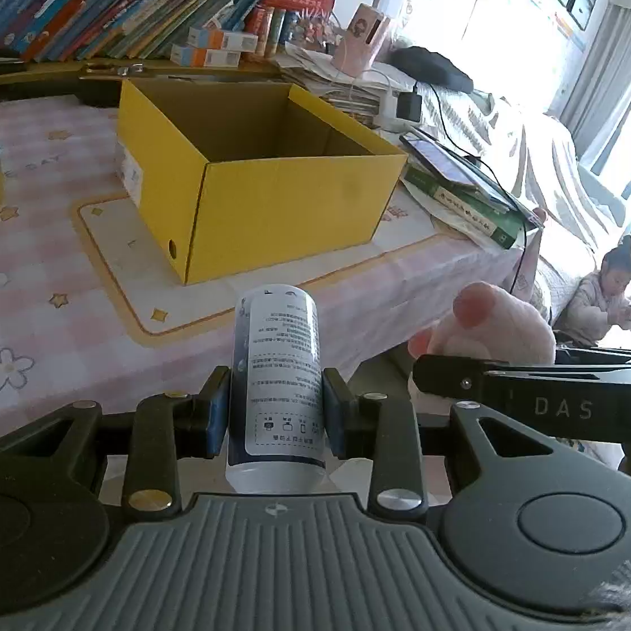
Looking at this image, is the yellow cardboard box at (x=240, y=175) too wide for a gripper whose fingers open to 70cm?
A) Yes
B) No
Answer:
B) No
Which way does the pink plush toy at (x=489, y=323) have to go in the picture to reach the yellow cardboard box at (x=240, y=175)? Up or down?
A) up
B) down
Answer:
A) up
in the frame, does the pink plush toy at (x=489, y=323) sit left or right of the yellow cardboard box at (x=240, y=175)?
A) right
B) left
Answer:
A) right
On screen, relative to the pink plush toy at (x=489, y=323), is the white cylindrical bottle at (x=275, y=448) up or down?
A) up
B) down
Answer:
B) down
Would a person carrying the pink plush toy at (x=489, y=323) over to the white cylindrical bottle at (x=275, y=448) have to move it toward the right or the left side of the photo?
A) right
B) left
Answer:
B) left
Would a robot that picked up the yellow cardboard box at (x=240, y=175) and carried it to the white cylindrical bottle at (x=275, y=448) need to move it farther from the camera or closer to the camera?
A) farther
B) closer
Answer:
B) closer
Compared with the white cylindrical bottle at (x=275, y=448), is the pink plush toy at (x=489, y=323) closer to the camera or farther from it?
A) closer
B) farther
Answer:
B) farther
